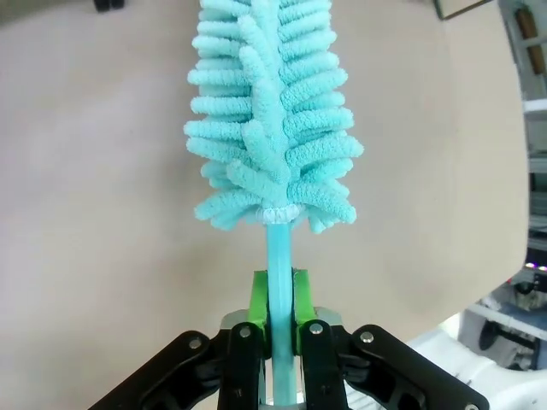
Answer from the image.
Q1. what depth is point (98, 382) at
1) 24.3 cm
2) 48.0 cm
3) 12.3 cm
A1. 1)

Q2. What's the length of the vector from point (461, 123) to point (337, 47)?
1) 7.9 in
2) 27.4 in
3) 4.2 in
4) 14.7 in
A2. 1)

